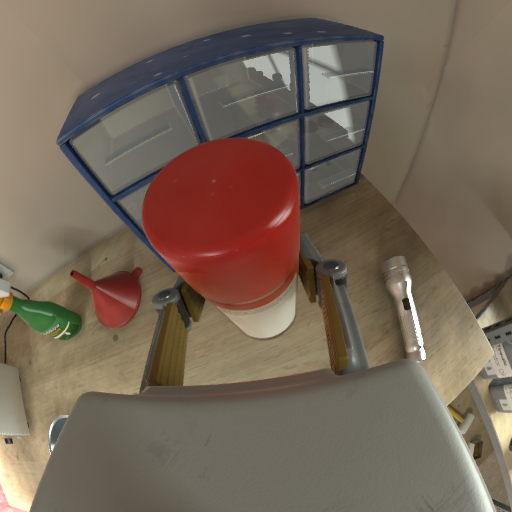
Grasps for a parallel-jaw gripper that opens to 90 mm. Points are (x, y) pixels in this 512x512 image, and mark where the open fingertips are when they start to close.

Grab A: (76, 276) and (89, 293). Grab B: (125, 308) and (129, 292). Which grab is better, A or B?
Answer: A

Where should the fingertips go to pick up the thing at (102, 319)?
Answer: [[80, 298], [97, 270]]

